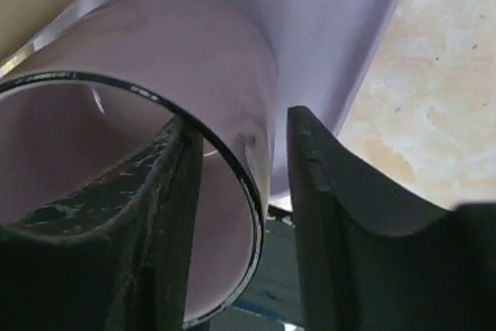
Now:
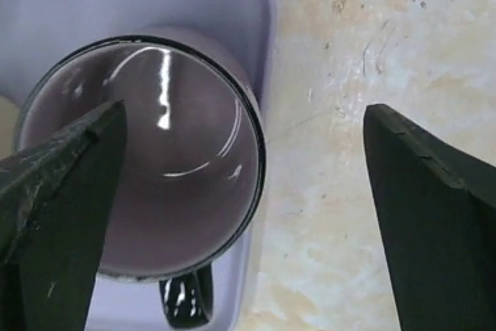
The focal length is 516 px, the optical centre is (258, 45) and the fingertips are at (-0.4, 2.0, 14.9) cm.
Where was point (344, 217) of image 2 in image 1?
[491, 80]
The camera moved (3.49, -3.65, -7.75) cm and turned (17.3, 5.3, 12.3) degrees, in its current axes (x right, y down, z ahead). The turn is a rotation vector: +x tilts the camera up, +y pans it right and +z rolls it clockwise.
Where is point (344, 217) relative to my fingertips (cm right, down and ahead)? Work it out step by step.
Same point in image 1: (491, 80)
Lens distortion: small
Corrected for the turn = (491, 80) rotated by (-17.3, -5.3, -12.3) degrees = (465, 191)
Parallax in x = 465 − 344 = 121 px
Pixels from centre = 465 − 258 = 207 px
Depth = (focal length × move right − pixels from centre × move ahead) ÷ parallax = (516 × 3.49 − 207 × (-7.75)) ÷ 121 = (1800.84 − (-1604.25)) ÷ 121 = 3405.09 ÷ 121 = 28.1 cm
Right of the camera = (x − centre x) × depth ÷ focal length = (344 − 258) × 28.1 ÷ 516 = 4.7 cm
Down from the camera = (y − centre y) × depth ÷ focal length = (217 − 45) × 28.1 ÷ 516 = 9.4 cm
From the fingertips = (right, down, depth) − fingertips = (4.7, 9.4, 28.1) − (-0.4, 2.0, 14.9) = (5.1, 7.4, 13.2) cm
Would the fingertips close on that exact spot? no
